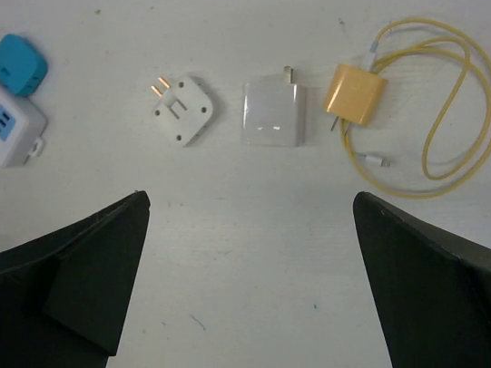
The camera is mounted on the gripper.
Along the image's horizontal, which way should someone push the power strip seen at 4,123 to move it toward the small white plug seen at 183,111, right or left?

Right.

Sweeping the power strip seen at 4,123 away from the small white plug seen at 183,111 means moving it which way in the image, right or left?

Left.

